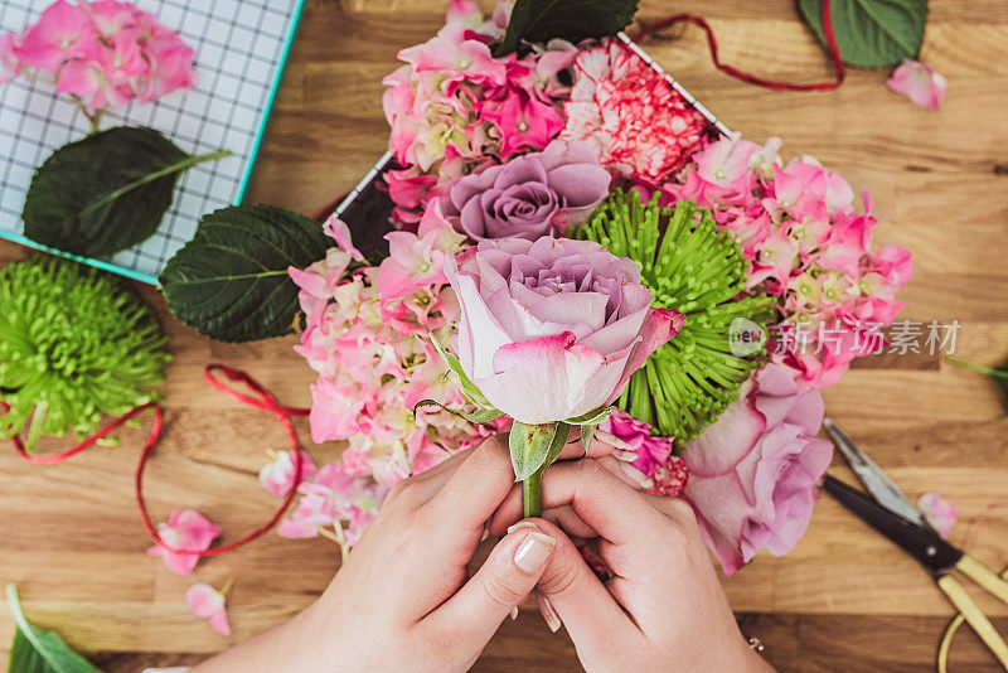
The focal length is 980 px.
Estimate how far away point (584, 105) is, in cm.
40.2
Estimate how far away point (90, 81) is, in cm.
48.4
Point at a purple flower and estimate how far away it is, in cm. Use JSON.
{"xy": [528, 194], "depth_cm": 38.4}
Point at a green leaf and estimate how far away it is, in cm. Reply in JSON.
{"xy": [105, 192], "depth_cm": 48.8}
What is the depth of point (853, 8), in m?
0.521
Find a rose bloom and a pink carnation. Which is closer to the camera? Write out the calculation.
Rose bloom: at (553, 325), depth ≈ 28.9 cm
Pink carnation: at (630, 114), depth ≈ 39.7 cm
Compare the depths: 28.9 < 39.7
Answer: rose bloom
